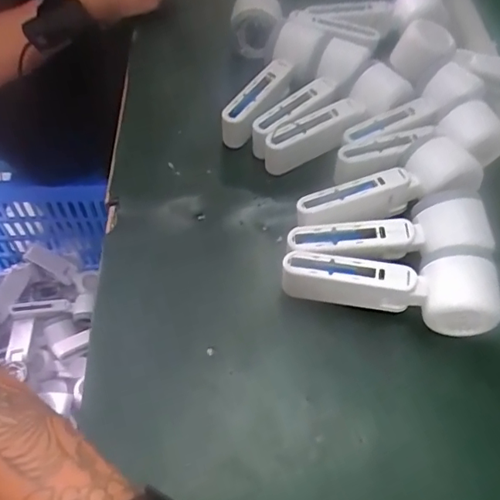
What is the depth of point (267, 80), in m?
0.49
